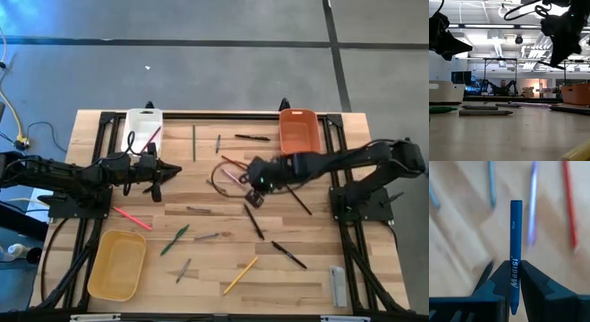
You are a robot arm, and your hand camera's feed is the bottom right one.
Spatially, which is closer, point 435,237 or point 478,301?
point 478,301

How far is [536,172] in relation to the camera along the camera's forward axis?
0.744 ft

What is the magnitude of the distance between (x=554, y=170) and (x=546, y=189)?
34mm

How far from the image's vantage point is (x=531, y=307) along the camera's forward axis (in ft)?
0.248

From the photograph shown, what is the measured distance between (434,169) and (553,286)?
267 millimetres

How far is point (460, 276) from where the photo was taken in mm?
218

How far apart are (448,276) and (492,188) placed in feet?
0.501

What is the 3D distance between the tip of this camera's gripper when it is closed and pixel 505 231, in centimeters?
11.7

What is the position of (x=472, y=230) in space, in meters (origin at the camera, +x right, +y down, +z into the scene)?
(-0.059, -0.017, 0.224)

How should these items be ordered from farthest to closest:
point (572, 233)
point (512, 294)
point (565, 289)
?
1. point (572, 233)
2. point (512, 294)
3. point (565, 289)

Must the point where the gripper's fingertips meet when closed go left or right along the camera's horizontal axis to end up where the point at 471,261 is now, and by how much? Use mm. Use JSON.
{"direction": "left", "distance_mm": 64}

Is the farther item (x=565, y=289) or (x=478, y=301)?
(x=565, y=289)

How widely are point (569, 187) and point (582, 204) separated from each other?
32 mm

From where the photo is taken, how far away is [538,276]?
0.079m

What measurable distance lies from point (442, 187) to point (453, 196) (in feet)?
0.089

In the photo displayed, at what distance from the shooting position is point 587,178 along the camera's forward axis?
22.2cm

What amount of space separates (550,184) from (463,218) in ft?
0.475

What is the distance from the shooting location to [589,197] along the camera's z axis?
8.62 inches

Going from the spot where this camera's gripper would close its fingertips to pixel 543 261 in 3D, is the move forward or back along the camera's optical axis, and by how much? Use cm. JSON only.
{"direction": "forward", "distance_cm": 10.4}

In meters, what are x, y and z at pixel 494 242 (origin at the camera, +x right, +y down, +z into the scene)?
(-0.024, 0.002, 0.220)

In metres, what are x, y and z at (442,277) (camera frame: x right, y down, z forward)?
(-0.104, 0.056, 0.219)

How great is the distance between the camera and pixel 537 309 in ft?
0.221

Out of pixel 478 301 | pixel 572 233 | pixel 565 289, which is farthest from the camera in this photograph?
pixel 572 233

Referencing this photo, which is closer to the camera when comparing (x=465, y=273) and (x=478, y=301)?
(x=478, y=301)

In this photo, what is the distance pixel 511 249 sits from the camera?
0.098 metres

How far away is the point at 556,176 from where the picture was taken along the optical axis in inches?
8.85

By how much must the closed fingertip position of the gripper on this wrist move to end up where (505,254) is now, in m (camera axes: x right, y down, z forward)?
(-0.011, 0.001, 0.108)
